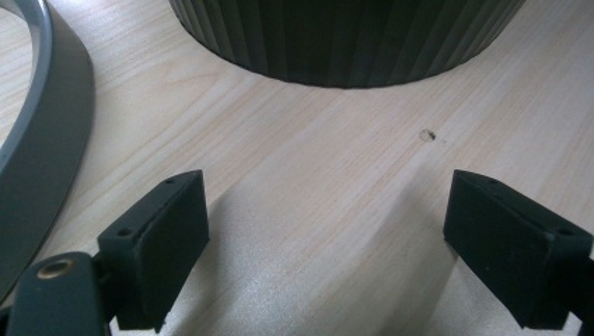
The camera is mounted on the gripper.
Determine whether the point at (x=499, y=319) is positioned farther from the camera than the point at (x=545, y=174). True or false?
False
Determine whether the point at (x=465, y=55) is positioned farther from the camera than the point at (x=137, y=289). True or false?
True
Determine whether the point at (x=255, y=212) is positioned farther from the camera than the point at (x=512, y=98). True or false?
False
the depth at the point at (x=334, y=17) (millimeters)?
~102 millimetres
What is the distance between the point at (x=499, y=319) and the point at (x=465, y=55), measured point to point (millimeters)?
~108 millimetres
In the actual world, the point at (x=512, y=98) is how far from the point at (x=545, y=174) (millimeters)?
~38 millimetres
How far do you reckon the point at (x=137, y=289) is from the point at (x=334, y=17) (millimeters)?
~97 millimetres
